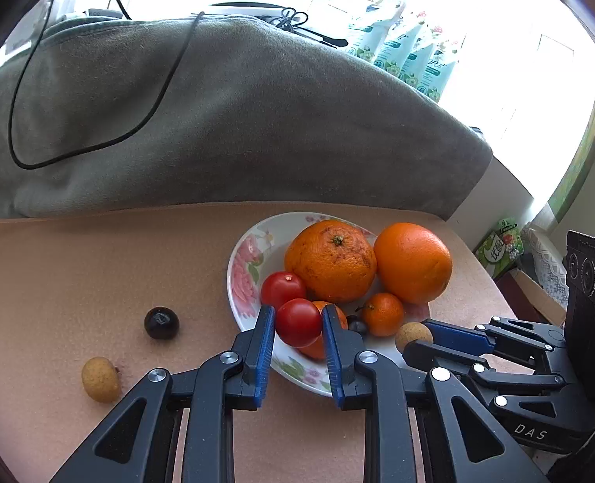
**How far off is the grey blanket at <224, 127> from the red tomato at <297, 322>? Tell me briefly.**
Close to 15.3 centimetres.

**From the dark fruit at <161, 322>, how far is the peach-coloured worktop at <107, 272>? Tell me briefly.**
Roughly 8.1 centimetres in a straight line.

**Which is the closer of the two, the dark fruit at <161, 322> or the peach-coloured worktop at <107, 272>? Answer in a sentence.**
The dark fruit is closer to the camera.

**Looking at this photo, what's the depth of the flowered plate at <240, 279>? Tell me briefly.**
16.5 centimetres.

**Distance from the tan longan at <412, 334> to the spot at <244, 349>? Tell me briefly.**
Somewhere around 10.7 centimetres.

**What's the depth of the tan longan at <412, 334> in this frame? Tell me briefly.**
13.3 centimetres, roughly.

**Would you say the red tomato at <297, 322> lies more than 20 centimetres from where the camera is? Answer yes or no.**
no

